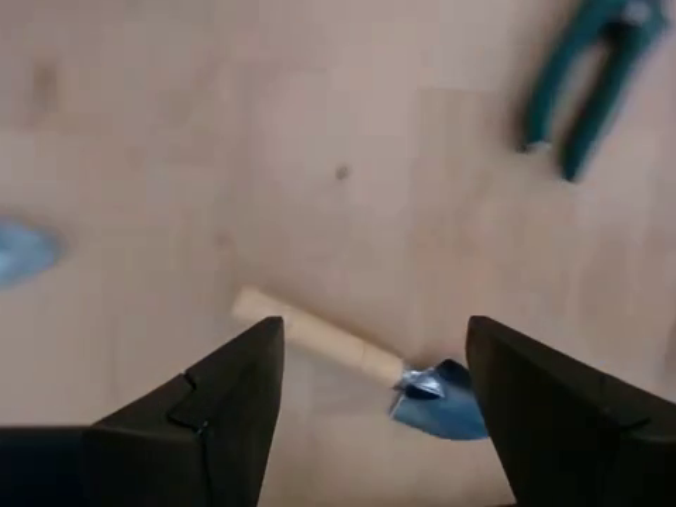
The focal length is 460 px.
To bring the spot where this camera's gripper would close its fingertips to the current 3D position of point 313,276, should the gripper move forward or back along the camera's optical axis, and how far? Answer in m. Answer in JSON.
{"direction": "forward", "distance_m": 0.120}

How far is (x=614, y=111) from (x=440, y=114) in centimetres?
9.2

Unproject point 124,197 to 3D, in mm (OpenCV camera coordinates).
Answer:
(-98, -25, 204)

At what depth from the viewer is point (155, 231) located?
21.0 cm

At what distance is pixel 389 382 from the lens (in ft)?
0.80

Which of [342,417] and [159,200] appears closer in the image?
[159,200]

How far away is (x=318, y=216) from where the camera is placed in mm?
224

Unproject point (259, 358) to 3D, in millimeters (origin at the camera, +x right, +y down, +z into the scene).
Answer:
(-14, 19, 82)

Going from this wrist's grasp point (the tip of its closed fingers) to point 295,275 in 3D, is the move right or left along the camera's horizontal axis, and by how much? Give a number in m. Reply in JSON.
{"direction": "left", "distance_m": 0.030}

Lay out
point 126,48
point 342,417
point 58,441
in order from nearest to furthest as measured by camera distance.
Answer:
1. point 58,441
2. point 126,48
3. point 342,417

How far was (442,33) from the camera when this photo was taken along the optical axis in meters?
0.22

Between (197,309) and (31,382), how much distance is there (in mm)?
86

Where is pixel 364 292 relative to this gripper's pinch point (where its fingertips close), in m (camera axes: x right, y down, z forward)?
(0.005, 0.001, 0.127)

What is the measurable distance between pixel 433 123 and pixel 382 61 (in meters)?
0.04

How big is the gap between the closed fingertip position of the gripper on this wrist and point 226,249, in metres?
0.13

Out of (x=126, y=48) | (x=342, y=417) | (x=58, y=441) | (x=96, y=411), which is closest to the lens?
(x=58, y=441)

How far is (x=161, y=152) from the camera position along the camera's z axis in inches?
8.03

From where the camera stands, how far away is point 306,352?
0.23 m

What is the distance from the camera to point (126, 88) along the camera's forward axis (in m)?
0.20

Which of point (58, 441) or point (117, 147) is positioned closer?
point (58, 441)

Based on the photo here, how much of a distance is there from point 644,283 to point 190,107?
27.2 cm

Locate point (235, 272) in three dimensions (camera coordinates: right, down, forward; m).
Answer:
(-0.050, 0.009, 0.221)

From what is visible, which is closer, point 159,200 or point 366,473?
point 159,200

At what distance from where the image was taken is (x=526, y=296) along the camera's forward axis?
0.839ft

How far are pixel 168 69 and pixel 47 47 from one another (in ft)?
0.16

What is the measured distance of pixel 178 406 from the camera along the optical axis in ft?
0.21

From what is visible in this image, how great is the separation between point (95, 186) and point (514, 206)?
21.0cm
